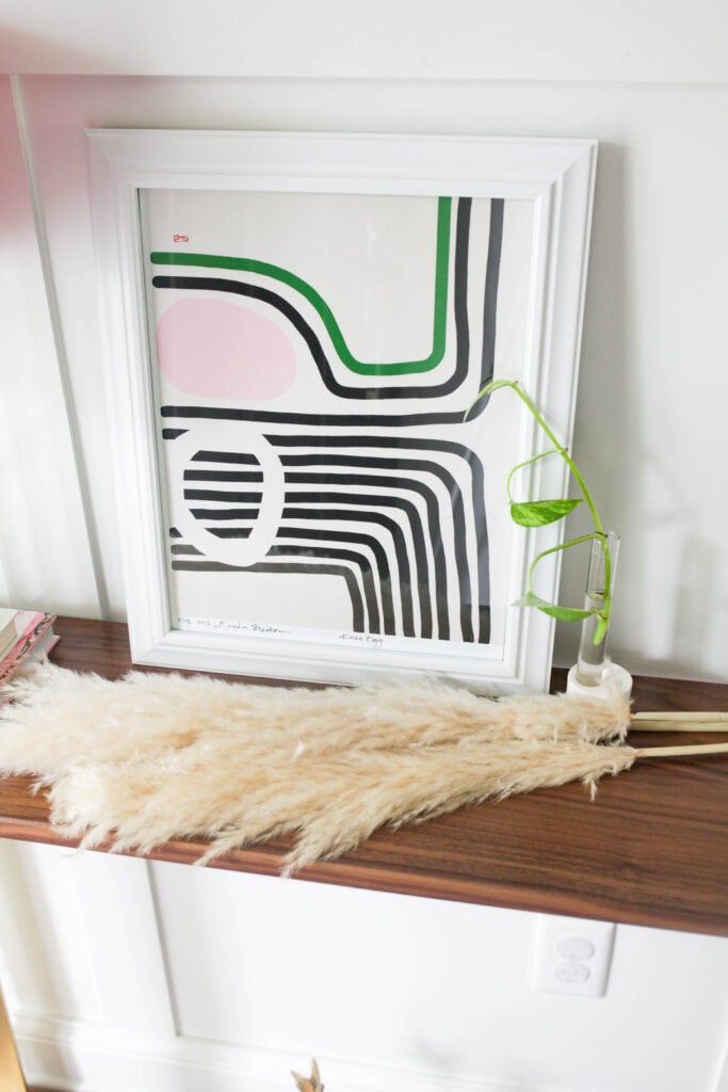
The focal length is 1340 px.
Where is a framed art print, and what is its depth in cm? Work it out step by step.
Pixel: (337, 392)
Endpoints: (333, 134), (337, 680)
Apparent size = sqrt((337 - 333)^2 + (680 - 134)^2) = 546 px
True size: about 44.2 cm
Distance = focal length * true size / apparent size = 1340 * 44.2 / 546 = 108.5 cm
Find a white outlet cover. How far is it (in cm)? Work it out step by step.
Pixel: (572, 956)
Endpoints: (534, 953), (610, 958)
Apparent size = sqrt((610 - 534)^2 + (958 - 953)^2) = 76 px
True size: about 6.8 cm
Distance = focal length * true size / apparent size = 1340 * 6.8 / 76 = 119.9 cm
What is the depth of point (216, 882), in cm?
124.4
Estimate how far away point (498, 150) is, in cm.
99.7
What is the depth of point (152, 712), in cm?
109.8
